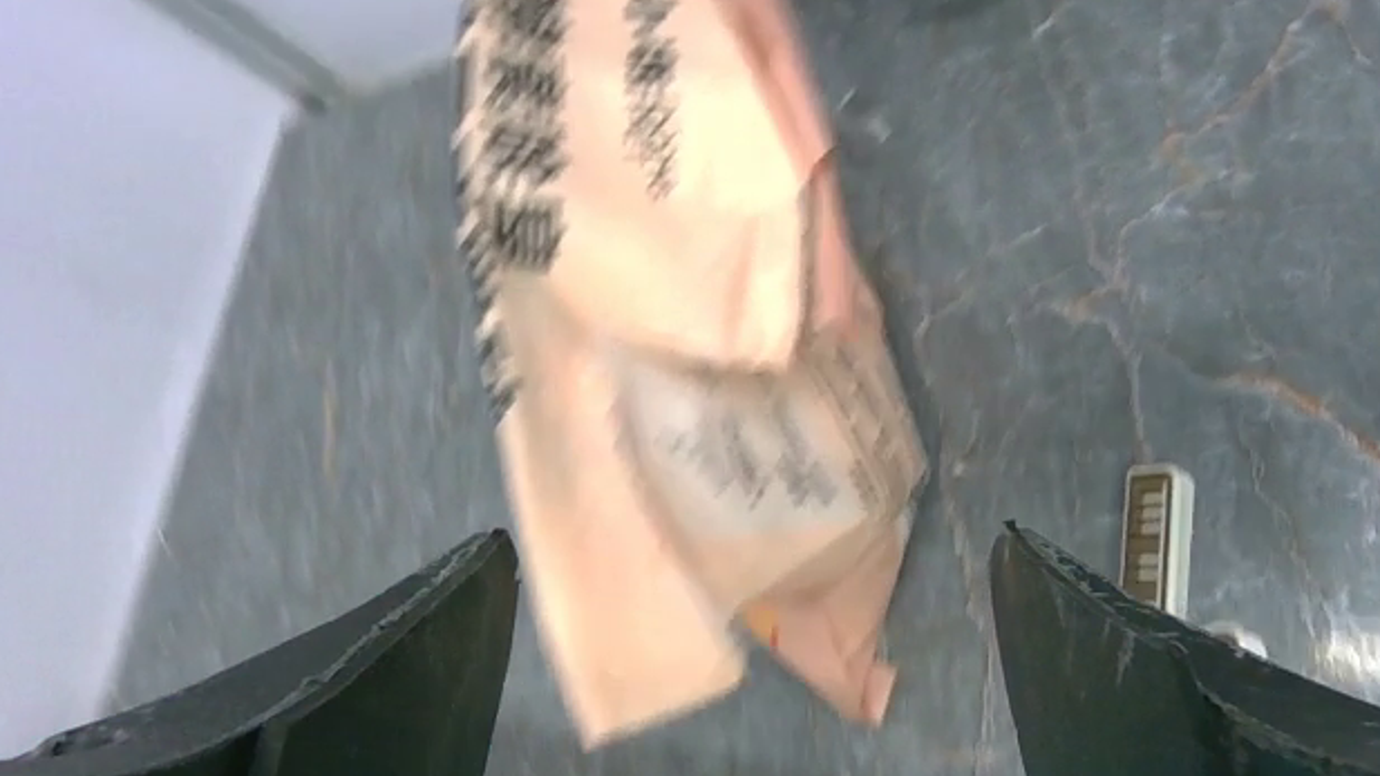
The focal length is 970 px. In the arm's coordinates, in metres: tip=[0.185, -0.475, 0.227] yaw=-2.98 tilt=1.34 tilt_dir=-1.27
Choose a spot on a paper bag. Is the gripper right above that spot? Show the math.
Paper bag: at (694, 392)
Spot straight below the gripper: (1104, 721)
Error right in the picture: about -0.069 m
Error up in the picture: about 0.080 m
Picture right, in the arm's axes = (cos(yaw), sin(yaw)) = (cos(-2.98), sin(-2.98)) = (-0.987, -0.161)
Picture up, in the arm's axes = (-sin(yaw), cos(yaw)) = (0.161, -0.987)
Move = error right * picture right + error up * picture up = -0.069 * (-0.987, -0.161) + 0.080 * (0.161, -0.987) = (0.081, -0.068) m
Goal = tip + move = (0.185, -0.475) + (0.081, -0.068) = (0.266, -0.543) m
Length of the move = sqrt(0.081^2 + (-0.068)^2) = 0.106 m
Lined up (within 0.02 m)? 0.106 >= 0.02, so no
